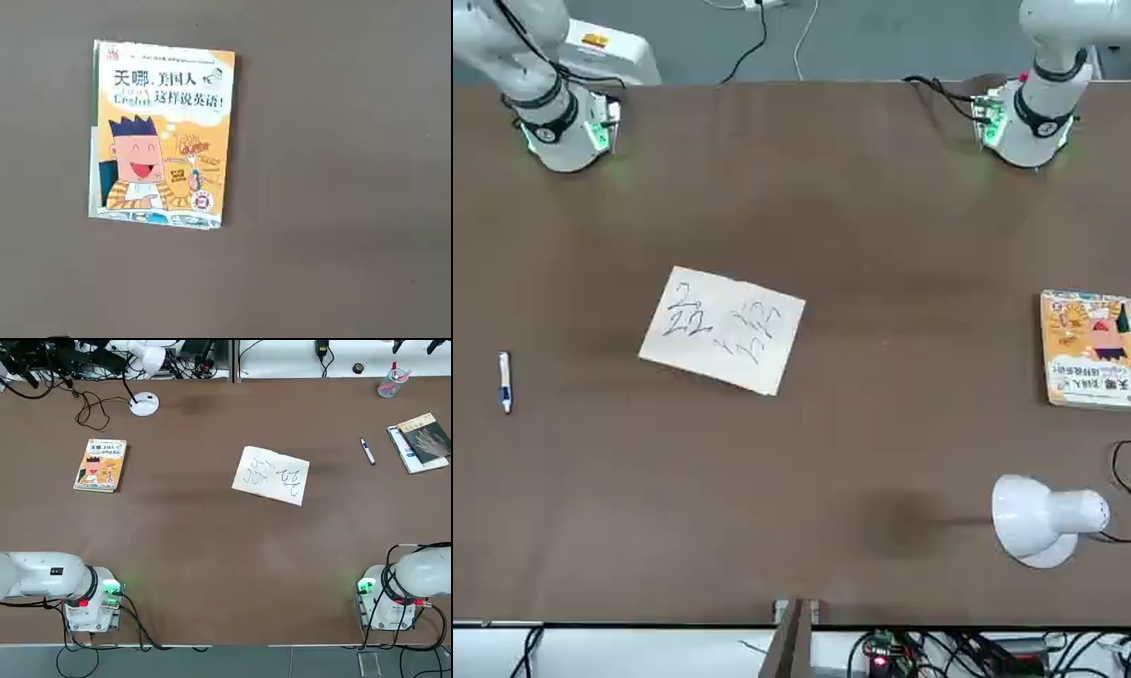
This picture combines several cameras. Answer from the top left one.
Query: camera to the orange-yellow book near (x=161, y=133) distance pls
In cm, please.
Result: Roughly 59.5 cm.
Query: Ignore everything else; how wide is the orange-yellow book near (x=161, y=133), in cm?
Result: The orange-yellow book near (x=161, y=133): about 18.7 cm.
